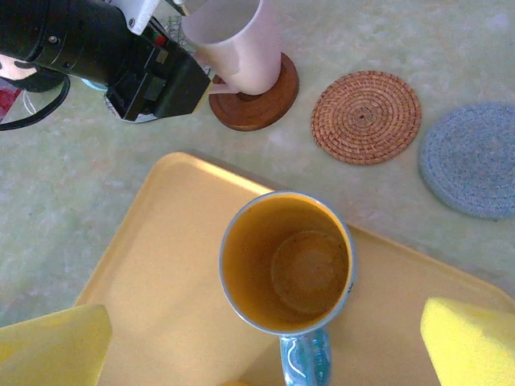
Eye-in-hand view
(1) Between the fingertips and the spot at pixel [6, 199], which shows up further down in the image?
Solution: the fingertips
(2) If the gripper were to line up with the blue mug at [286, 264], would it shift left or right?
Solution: right
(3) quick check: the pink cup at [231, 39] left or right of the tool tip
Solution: left
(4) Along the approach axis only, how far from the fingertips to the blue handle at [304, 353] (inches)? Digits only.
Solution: 2.2
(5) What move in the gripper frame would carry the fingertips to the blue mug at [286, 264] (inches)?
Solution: 0.9 to the right, then 4.4 down, then 6.6 forward
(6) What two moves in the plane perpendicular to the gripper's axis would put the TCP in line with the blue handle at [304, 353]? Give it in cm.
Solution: 2.4 to the right, then 8.7 down
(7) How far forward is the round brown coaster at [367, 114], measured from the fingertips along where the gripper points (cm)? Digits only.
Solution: 25.5
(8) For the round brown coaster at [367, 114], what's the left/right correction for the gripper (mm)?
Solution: 108 to the right
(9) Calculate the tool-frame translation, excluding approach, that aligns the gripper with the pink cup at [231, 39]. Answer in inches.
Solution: 1.0 to the left, then 3.1 up
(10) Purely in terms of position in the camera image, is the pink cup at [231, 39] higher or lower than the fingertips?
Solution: higher
